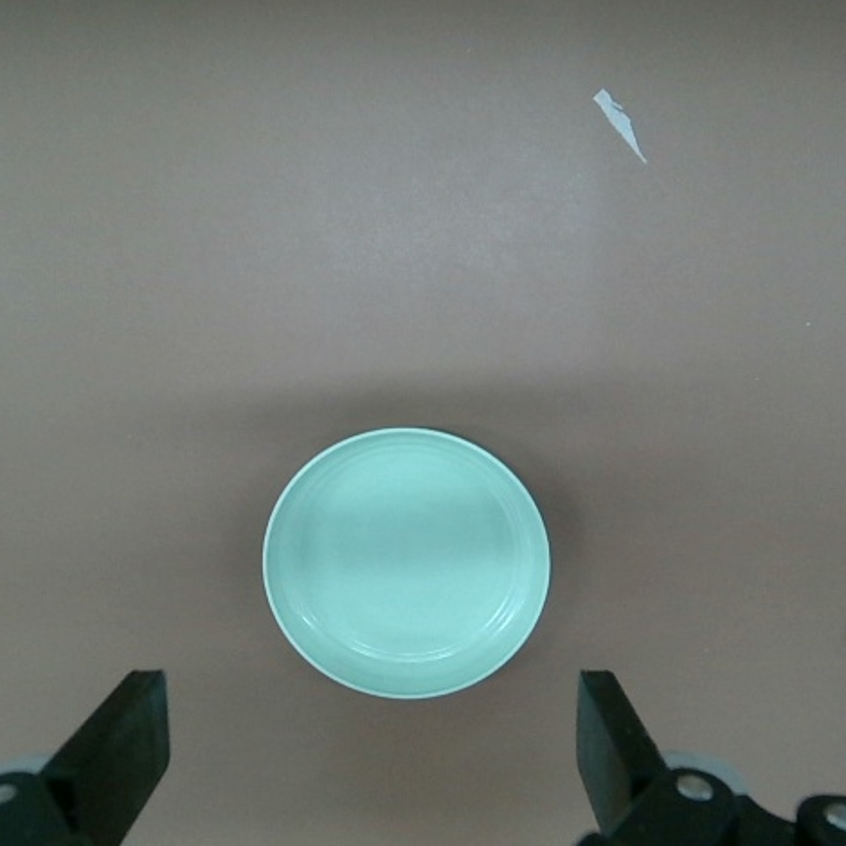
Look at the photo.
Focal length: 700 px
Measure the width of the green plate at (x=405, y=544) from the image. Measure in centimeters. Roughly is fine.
20 cm
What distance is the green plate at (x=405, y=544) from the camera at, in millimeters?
496 mm
